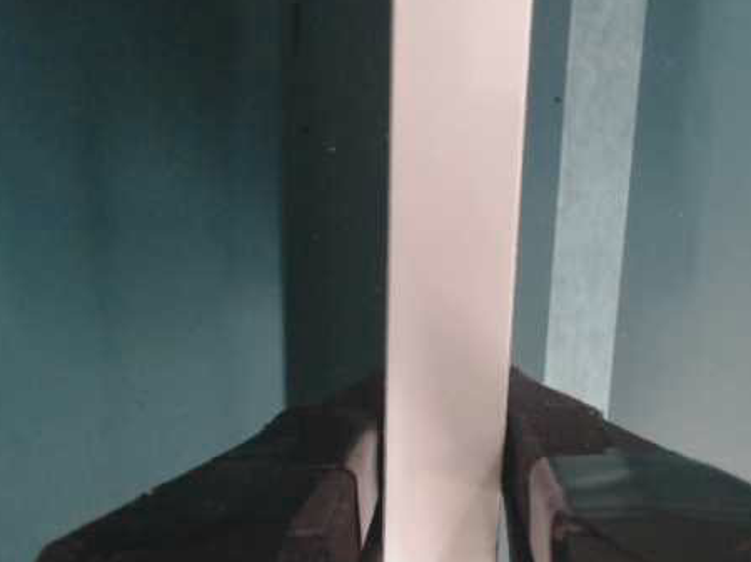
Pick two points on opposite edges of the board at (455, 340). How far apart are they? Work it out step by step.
Real size ~ 1.5 cm
Opposite edges: (386, 339), (511, 341)
Size in pixels = sqrt((511 - 386)**2 + (341 - 339)**2) = 125 px
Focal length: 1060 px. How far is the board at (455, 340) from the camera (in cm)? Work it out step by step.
Depth = focal length * real size / size in pixels = 1060 * 1.5 / 125 = 12.7 cm
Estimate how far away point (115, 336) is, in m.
0.190
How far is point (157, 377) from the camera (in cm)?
19.3
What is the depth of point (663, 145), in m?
0.178
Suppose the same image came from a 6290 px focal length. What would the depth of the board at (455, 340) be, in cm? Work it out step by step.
Depth = focal length * real size / size in pixels = 6290 * 1.5 / 125 = 75.5 cm
